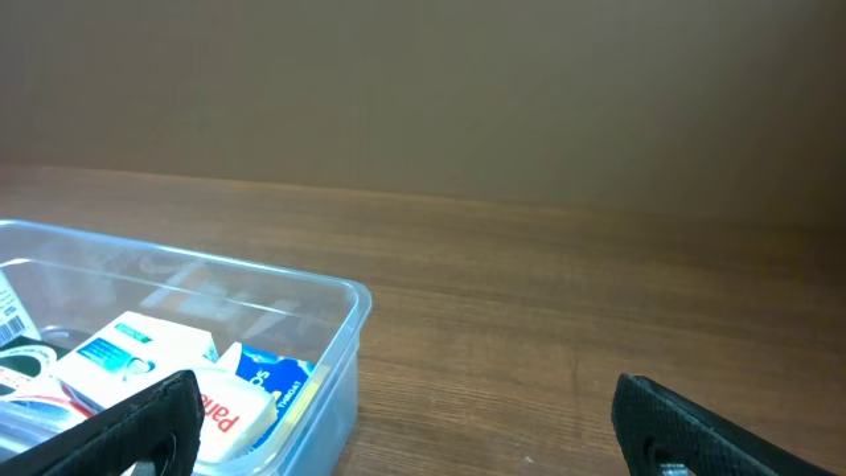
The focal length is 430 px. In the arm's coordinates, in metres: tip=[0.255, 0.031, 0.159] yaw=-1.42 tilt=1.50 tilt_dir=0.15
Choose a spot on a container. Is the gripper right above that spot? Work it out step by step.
Container: pixel (83, 277)
Where the gripper would land: below the picture
Gap right in the picture ≈ -0.262 m
Gap up in the picture ≈ 0.210 m
Picture right, in the arm's axes = (cos(yaw), sin(yaw)) = (cos(-1.42), sin(-1.42)) = (0.150, -0.989)
Picture up, in the arm's axes = (-sin(yaw), cos(yaw)) = (0.989, 0.150)
Move = gap right · picture right + gap up · picture up = -0.262 · (0.150, -0.989) + 0.210 · (0.989, 0.150) = (0.168, 0.291) m
New position = tip + move = (0.255, 0.031) + (0.168, 0.291) = (0.423, 0.322) m
Distance to move = √(0.168² + 0.291²) = 0.336 m
Lined up (within 0.02 m)? 0.336 ≥ 0.02, so no
